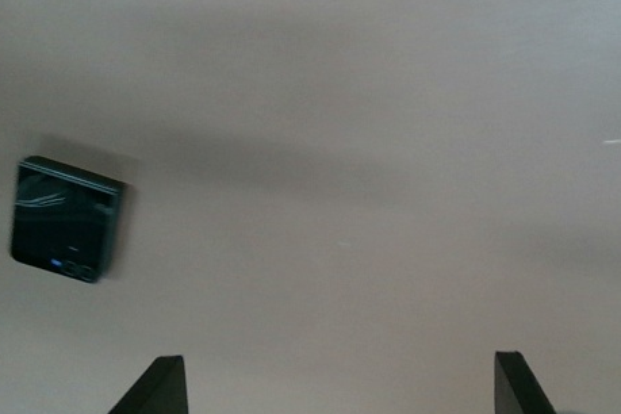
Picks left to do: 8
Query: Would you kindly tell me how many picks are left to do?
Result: There are 8 picks left to do.
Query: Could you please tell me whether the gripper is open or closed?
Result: The gripper is open, with its two fingers set well apart.
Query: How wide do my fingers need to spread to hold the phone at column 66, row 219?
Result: 0.076 m
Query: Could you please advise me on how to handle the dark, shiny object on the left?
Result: Please grip it gently by its edges so that its glossy surface doesn't get scratched.
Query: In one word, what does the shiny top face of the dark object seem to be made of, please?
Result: Glass
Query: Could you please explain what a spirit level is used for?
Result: A spirit level is used to check whether a surface is perfectly horizontal or vertical.
